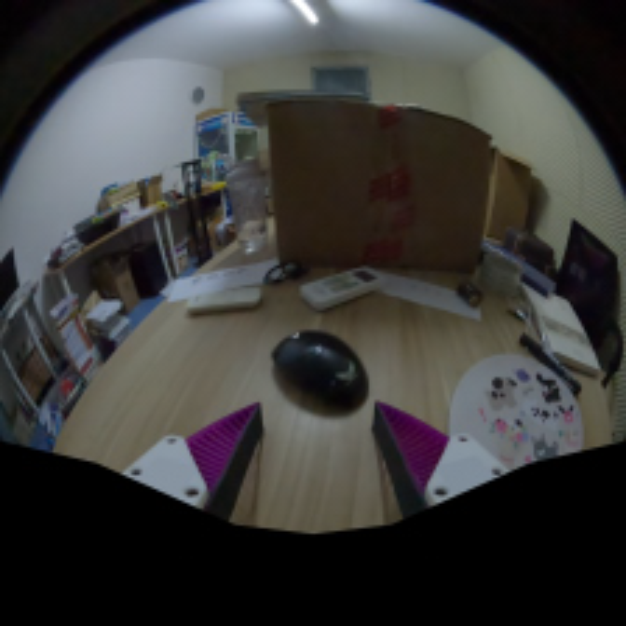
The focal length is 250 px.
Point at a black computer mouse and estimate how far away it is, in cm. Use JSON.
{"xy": [319, 367], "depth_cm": 21.5}
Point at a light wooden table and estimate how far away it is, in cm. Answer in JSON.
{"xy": [169, 378], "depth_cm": 23.6}
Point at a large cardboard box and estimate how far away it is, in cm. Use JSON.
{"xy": [378, 183], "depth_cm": 35.6}
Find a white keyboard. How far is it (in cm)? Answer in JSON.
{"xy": [224, 300], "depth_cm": 34.9}
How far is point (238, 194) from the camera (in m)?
0.474
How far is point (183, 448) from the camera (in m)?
0.087
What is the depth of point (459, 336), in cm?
28.1
